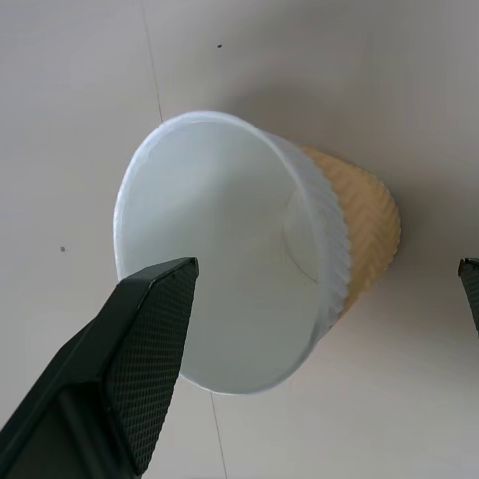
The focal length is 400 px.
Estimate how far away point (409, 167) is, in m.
0.156
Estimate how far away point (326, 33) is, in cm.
16.5
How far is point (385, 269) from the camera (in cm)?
16.1
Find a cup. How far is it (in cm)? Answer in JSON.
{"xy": [256, 249], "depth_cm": 16.5}
